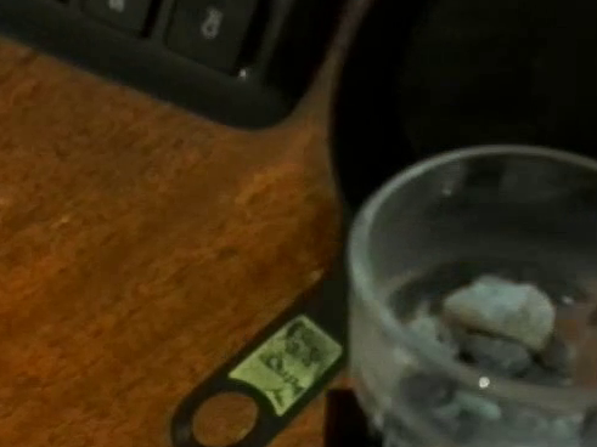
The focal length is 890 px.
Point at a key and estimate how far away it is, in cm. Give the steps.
Pixel: (213, 15)
Edge pixels: (174, 3), (258, 37)
Span in the image = sqrt((258 - 174)^2 + (37 - 3)^2) = 91 px
Physical span: about 1.9 cm
Depth = focal length * physical span / span in the image = 890 * 1.9 / 91 = 18.6 cm
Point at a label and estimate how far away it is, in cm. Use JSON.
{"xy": [285, 363], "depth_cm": 21.1}
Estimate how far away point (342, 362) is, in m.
0.21
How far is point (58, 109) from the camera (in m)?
0.23
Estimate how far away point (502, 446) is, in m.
0.13
